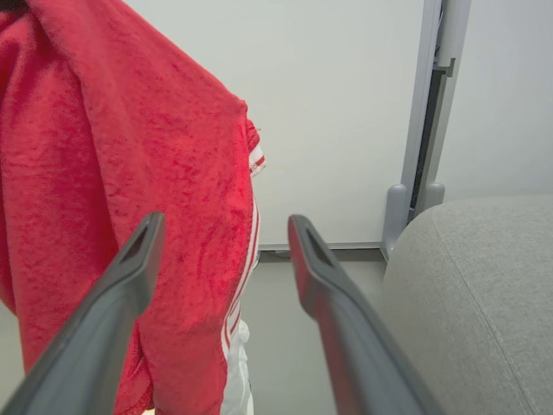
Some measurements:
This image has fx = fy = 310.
As for the surface at (520, 236) and the surface at (53, 23), the farther away is the surface at (520, 236).
In this image, the depth of the surface at (167, 22) is roughly 0.57 metres.
From the viewpoint of this photo, the surface at (443, 235) is 0.43 metres away.
The distance from the camera to the surface at (230, 78) is 0.62 metres.
Measured from the camera, the closer of the surface at (260, 338) and the surface at (279, 14) is the surface at (279, 14).
